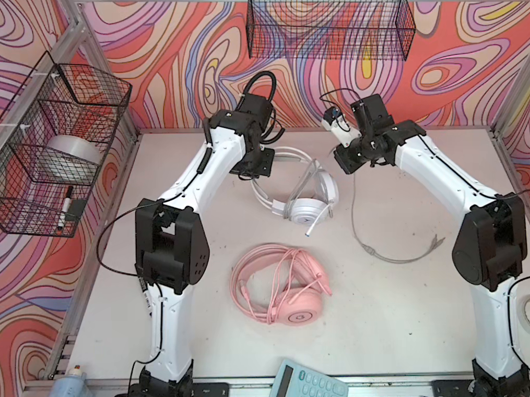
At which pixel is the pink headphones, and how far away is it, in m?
(307, 285), 0.773 m
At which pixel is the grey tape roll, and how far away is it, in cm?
(64, 158), 71.4 cm
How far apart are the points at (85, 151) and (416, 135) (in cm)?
63.0
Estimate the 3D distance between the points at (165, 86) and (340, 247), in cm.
70.0
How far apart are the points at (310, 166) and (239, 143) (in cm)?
29.9
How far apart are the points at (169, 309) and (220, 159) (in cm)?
24.3
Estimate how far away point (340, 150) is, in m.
0.85
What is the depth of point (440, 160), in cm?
63.5
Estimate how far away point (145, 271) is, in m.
0.56
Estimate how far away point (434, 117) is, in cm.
127.4
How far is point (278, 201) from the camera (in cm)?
87.4
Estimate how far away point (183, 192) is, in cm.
56.3
